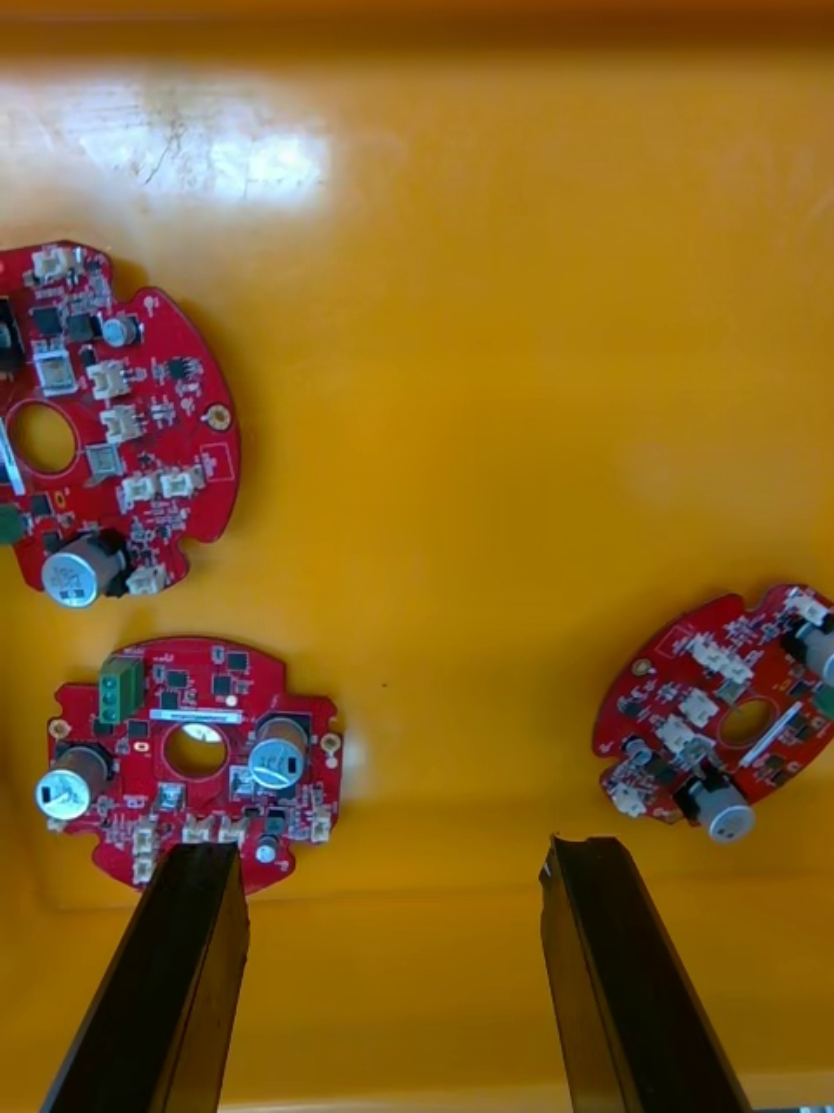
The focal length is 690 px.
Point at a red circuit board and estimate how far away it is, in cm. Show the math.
Pixel: (143, 786)
Endpoints: (49, 754), (340, 771)
Apparent span = √((340 − 49)² + (771 − 754)²) = 291 px
Actual span ≈ 9.1 cm
Depth = focal length × actual span ÷ apparent span = 690 × 9.1 ÷ 291 = 21.6 cm
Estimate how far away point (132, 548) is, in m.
0.188
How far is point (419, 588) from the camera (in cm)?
20.5
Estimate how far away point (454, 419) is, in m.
0.188
